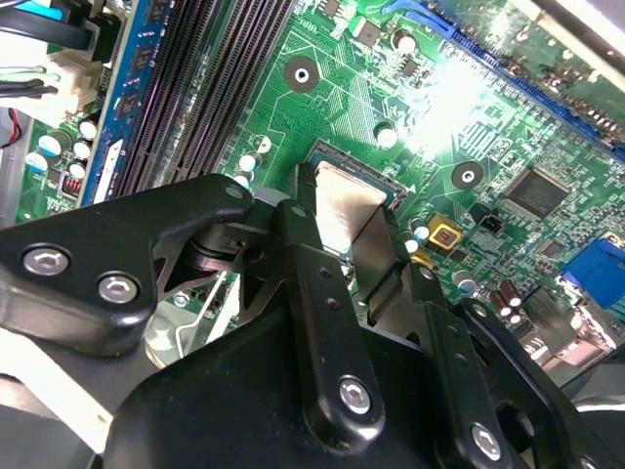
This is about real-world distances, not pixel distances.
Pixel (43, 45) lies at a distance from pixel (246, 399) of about 0.12 metres.
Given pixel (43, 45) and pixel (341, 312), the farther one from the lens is pixel (43, 45).
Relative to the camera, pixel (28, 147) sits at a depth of 0.15 metres.
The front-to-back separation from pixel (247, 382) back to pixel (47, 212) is 0.10 metres.
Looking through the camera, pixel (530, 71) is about 0.10 metres away.
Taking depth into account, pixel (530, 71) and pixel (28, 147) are 0.18 metres apart.
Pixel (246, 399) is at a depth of 0.06 metres.
